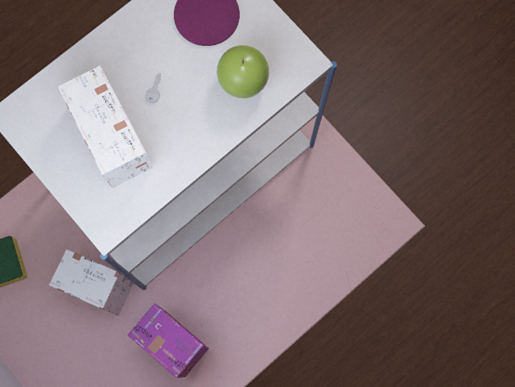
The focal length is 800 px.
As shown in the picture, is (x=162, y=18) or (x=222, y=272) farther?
(x=222, y=272)

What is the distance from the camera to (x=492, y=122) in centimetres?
235.4

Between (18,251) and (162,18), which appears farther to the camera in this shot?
(18,251)

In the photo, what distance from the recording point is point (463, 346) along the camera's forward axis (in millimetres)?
2212

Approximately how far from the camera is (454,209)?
2.30 metres

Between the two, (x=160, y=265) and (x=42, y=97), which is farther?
(x=160, y=265)

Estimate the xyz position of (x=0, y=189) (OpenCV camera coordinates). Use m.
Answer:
(-0.740, -0.013, 2.298)

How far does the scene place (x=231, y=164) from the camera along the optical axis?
1.23m

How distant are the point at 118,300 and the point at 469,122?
1394mm

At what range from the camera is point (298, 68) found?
106.4 cm

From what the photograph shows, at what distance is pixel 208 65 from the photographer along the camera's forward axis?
3.491 feet

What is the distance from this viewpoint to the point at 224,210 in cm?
140.8

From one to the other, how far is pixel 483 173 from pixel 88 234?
1.57m

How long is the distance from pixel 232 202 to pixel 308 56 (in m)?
0.41

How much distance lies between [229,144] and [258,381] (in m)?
1.28

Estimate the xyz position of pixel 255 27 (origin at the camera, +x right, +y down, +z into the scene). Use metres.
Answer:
(-0.003, -0.223, 1.076)

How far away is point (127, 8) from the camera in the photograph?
108.1cm

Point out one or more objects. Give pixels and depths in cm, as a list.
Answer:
- box (105, 126): 96.8 cm
